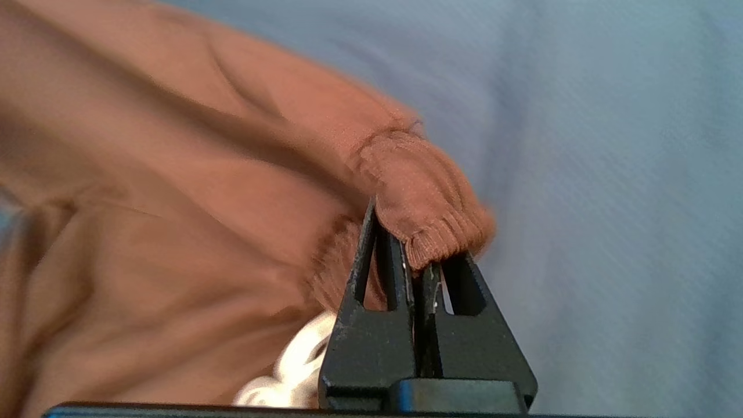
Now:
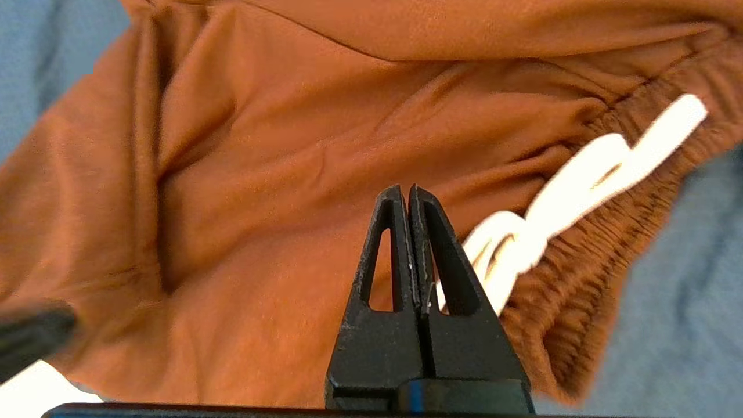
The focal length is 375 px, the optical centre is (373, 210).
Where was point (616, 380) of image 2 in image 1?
out of view
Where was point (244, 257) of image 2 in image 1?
out of view
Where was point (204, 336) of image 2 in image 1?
out of view
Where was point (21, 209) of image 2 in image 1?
out of view
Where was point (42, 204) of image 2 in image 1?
out of view
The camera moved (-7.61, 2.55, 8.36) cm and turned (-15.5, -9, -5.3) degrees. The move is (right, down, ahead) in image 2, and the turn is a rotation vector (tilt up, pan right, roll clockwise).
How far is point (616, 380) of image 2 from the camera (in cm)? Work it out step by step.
Match in image 1: out of view, so can't triangulate
Depth by eye ≈ 17.1 cm
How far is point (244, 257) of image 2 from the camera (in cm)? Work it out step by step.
Match in image 1: out of view, so can't triangulate
Depth by eye ≈ 21.2 cm
